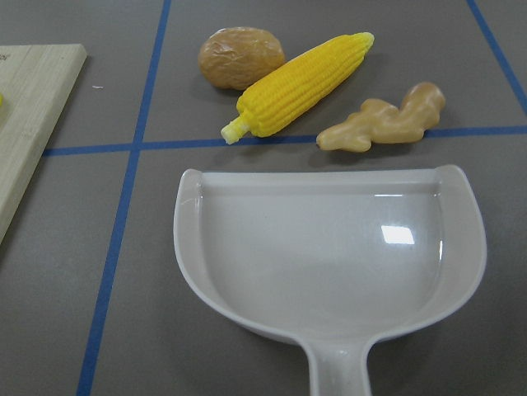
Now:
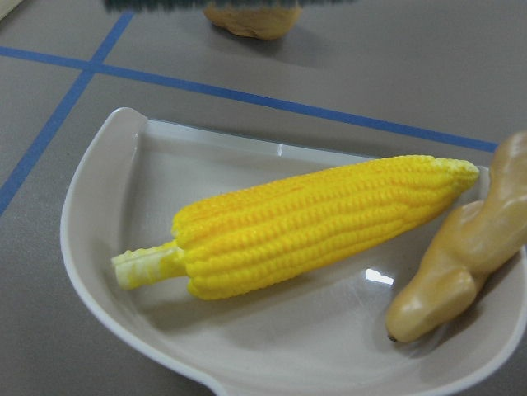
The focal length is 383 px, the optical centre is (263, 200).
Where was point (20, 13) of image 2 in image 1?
[67, 117]
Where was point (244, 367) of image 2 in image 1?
[310, 329]
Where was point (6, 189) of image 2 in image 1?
[112, 252]
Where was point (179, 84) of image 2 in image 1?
[204, 143]
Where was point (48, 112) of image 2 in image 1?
[118, 189]
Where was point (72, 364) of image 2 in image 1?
[199, 354]
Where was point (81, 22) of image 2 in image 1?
[114, 112]
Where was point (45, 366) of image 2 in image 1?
[182, 360]
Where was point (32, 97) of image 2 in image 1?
[102, 181]
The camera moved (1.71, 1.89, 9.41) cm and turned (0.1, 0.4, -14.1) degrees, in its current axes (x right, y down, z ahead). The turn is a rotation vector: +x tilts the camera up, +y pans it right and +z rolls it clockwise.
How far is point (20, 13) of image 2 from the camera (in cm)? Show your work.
Match in image 1: (67, 117)
Lens distortion: small
Without the rotation = (67, 117) rotated by (-0.1, -0.4, 14.1) degrees = (90, 72)
Disparity in x = 90 − 20 = 70 px
Pixels from centre = 90 − 263 = -173 px
Depth = (focal length × move right − pixels from centre × move ahead) / disparity = (383 × 1.71 − (-173) × 9.41) / 70 = (654.93 − (-1627.93)) / 70 = 2282.86 / 70 = 32.6 cm
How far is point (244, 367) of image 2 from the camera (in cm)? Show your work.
Match in image 1: (310, 329)
Lens distortion: small
Without the rotation = (310, 329) rotated by (-0.1, -0.4, 14.1) degrees = (274, 337)
Disparity in x = 274 − 244 = 30 px
Pixels from centre = 274 − 263 = 11 px
Depth = (focal length × move right − pixels from centre × move ahead) / disparity = (383 × 1.71 − 11 × 9.41) / 30 = (654.93 − 103.51) / 30 = 551.42 / 30 = 18.4 cm
